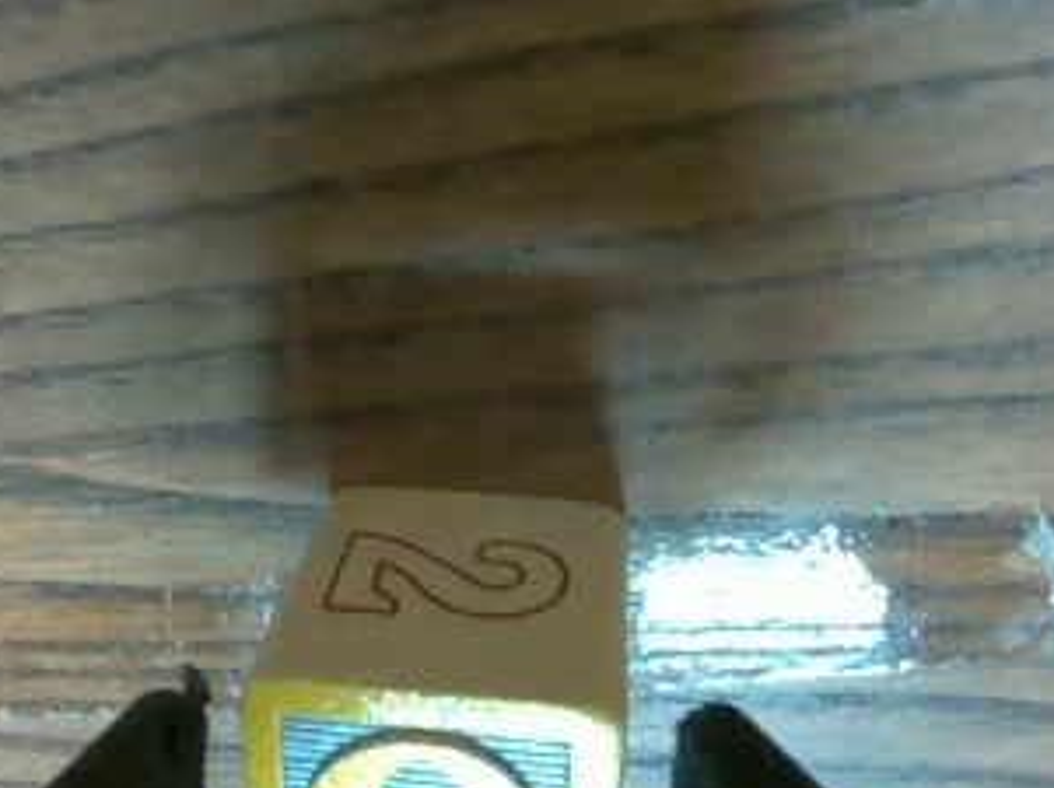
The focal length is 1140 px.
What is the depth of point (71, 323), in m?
0.111
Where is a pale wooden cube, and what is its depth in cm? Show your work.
Pixel: (435, 681)
Endpoints: (248, 722), (622, 740)
Size in the image = √((622 − 248)² + (740 − 722)²) = 374 px
Actual size ≈ 2.9 cm
Depth = focal length × actual size / size in the image = 1140 × 2.9 / 374 = 8.8 cm
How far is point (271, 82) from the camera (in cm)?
9.9
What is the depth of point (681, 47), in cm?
9.4
